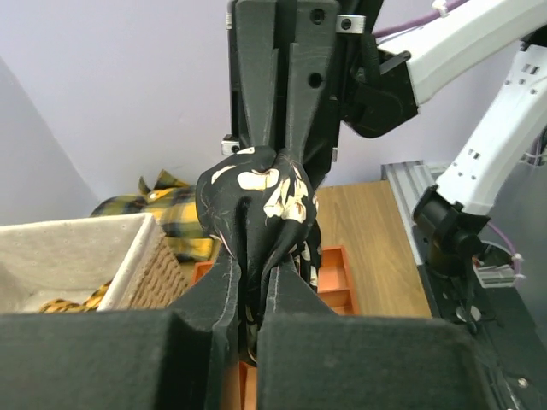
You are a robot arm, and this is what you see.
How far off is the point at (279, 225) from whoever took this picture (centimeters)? about 11.5 cm
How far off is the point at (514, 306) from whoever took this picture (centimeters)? about 47.0 cm
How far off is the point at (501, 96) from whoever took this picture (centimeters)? about 38.9 cm
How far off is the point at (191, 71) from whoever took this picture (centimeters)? about 66.3 cm
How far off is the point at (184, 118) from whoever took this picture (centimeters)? about 73.0 cm
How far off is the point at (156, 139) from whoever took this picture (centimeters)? about 76.7 cm
